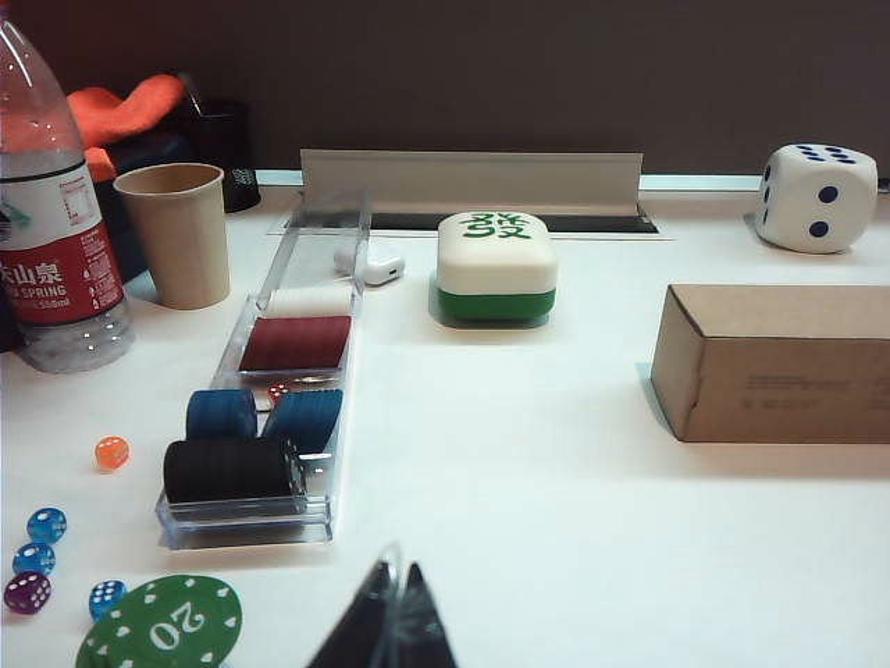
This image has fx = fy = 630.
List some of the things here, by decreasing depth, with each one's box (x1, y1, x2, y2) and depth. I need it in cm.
clear plastic chip tray: [156, 191, 371, 550]; 57.4 cm
large white die: [755, 143, 877, 253]; 55.6 cm
white earbud: [334, 245, 405, 285]; 50.8 cm
brown paper cup: [113, 163, 229, 309]; 43.1 cm
plastic water bottle: [0, 0, 134, 373]; 37.2 cm
orange die: [95, 436, 129, 470]; 32.8 cm
brown cardboard box: [652, 284, 890, 443]; 32.6 cm
blue die: [26, 508, 67, 544]; 28.4 cm
purple die: [13, 543, 56, 575]; 26.8 cm
purple die: [4, 571, 51, 615]; 25.4 cm
blue die: [89, 580, 127, 621]; 24.6 cm
green poker chip: [75, 575, 242, 668]; 19.0 cm

